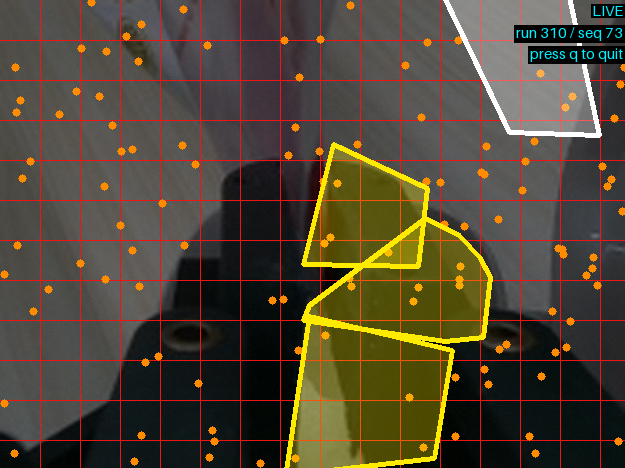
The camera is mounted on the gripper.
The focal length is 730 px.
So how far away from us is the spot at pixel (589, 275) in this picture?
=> Approx. 155 millimeters.
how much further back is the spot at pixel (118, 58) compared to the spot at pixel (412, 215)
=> Approx. 282 millimeters.
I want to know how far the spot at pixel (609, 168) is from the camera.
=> Approx. 145 millimeters.
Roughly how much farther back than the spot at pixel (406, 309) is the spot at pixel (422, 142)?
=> Approx. 242 millimeters.
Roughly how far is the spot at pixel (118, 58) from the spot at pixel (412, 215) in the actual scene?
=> Approx. 318 millimeters.
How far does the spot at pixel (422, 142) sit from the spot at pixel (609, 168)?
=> Approx. 178 millimeters.
